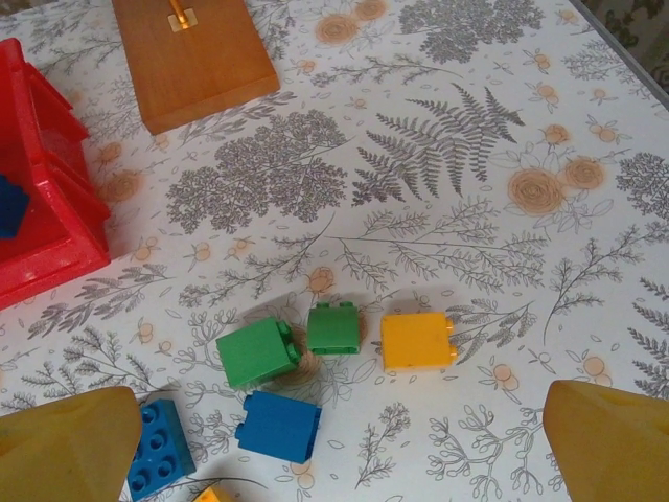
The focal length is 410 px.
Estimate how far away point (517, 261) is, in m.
0.29
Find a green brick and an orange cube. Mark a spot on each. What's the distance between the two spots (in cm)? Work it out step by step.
Green brick: at (256, 352), depth ≈ 24.5 cm
Orange cube: at (414, 339), depth ≈ 24.2 cm
Difference in the image plane ≈ 9.5 cm
Depth difference = 24.5 - 24.2 = 0.3 cm
Straight-line distance = √(difference in the image plane² + depth difference²) = √(9.5² + 0.3²) = 9.5 cm
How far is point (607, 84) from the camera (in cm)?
33.9
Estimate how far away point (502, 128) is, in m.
0.33
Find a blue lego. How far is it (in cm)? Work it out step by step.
Position in the image: (279, 428)
Edge pixels: (245, 418), (315, 436)
Size in pixels = √((315 - 245)² + (436 - 418)²) = 72 px
True size ≈ 4.1 cm
Distance = focal length · true size / size in pixels = 410 · 4.1 / 72 = 23.3 cm
